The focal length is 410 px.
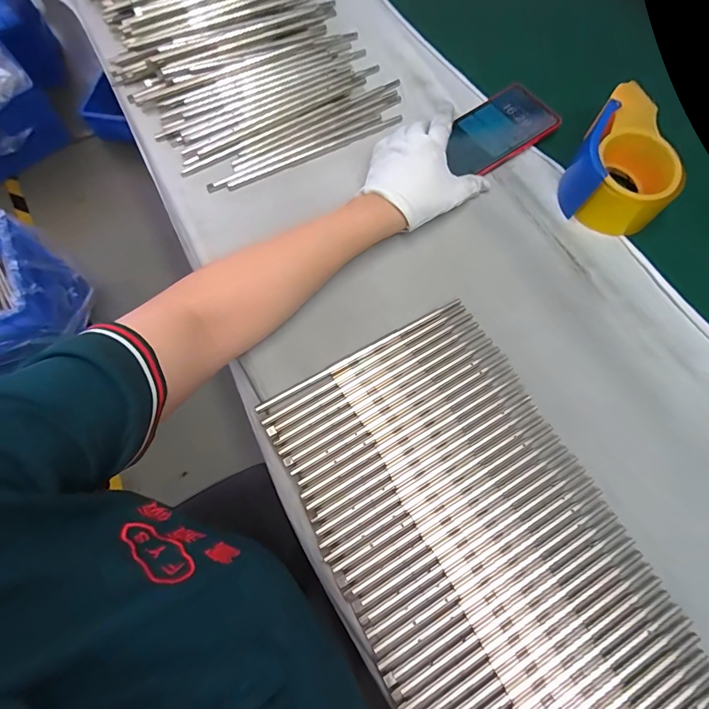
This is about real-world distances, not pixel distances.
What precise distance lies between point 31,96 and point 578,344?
1641 mm

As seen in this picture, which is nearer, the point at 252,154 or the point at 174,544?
the point at 174,544

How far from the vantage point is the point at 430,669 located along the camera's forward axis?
0.962 feet

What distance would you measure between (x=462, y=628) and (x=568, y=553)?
0.100m

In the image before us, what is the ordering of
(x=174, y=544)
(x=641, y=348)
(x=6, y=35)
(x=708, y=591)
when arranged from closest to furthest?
(x=174, y=544) < (x=708, y=591) < (x=641, y=348) < (x=6, y=35)

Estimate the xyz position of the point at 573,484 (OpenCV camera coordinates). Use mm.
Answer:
(178, 106, 333)

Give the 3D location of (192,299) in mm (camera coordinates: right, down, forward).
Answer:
(-130, -44, 329)

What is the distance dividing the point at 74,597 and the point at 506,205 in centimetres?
45.8

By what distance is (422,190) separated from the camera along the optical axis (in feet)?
1.291

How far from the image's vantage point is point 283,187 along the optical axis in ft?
1.505

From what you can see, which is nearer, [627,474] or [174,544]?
[174,544]

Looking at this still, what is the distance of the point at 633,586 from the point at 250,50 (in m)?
0.661

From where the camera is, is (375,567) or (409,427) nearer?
(375,567)

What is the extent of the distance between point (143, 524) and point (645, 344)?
0.430 metres

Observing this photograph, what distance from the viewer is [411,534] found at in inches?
12.70

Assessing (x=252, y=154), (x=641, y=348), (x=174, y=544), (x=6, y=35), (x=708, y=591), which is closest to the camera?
(x=174, y=544)

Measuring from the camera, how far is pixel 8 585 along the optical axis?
0.165 m

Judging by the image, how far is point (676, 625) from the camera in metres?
0.297

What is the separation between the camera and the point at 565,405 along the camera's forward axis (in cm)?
37.2

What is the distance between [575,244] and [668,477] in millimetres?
228

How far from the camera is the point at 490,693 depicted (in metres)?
0.287

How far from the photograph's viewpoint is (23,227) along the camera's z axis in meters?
1.031

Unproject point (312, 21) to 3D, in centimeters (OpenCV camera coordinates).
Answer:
(-5.4, -42.1, 51.7)
